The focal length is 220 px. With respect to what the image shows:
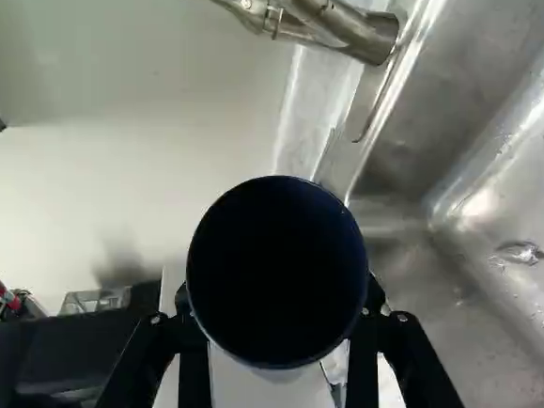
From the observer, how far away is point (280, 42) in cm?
35.8

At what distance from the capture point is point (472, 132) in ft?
1.086

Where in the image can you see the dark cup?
(278, 271)

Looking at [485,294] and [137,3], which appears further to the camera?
[485,294]

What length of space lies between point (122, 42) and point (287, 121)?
0.859 ft

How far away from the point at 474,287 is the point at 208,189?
1.683 ft

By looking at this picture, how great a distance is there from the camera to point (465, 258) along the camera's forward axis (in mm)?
365

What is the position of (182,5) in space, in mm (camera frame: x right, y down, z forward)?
(-117, -262, 305)

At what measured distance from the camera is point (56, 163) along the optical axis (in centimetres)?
39.1

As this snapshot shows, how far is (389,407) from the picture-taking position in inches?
11.54

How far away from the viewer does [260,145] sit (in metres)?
0.461

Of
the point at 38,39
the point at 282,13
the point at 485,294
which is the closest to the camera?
the point at 282,13

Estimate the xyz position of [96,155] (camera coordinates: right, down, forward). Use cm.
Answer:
(-30.6, -8.4, 39.9)

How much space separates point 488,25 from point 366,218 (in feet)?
0.917

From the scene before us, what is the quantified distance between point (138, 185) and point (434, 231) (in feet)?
1.887

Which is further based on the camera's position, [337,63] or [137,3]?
[337,63]

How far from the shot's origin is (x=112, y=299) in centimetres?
48.5

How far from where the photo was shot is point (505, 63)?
272 millimetres
